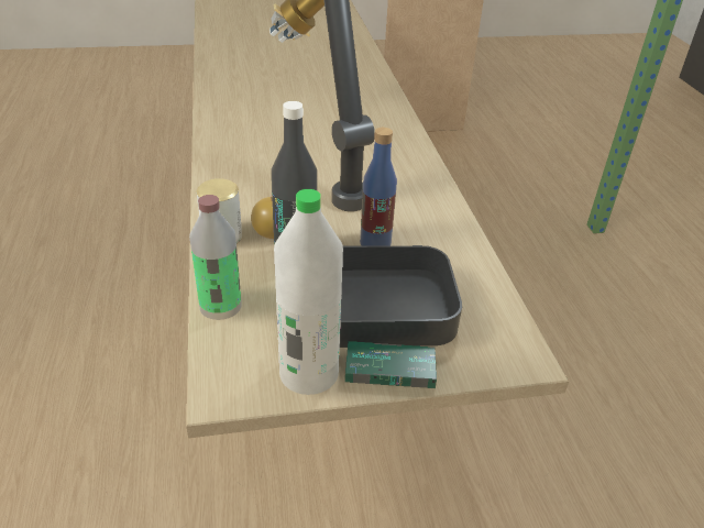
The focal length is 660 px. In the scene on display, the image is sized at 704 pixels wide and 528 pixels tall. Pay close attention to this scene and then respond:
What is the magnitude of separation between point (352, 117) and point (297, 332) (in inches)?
20.05

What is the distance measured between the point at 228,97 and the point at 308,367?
3.394 ft

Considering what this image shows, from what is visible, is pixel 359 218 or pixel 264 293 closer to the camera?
pixel 264 293

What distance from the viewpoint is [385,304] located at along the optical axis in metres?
1.109

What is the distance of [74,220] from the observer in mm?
2465

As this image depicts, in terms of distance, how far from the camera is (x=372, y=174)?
3.742 feet

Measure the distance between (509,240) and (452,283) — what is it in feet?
4.755

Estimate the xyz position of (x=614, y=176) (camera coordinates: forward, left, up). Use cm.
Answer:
(236.6, -94.2, 31.4)

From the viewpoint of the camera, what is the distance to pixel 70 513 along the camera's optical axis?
1.543 metres

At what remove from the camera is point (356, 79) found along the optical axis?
1.212 m

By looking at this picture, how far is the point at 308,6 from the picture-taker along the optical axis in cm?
138.2

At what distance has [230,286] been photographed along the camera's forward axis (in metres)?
1.037

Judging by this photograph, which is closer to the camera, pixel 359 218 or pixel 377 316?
pixel 377 316

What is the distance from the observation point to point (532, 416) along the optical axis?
1820 mm

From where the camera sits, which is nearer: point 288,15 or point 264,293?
point 264,293

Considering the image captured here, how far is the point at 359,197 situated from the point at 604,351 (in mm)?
1121

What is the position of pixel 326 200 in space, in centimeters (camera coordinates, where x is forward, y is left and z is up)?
(135.8, 5.3, 13.0)
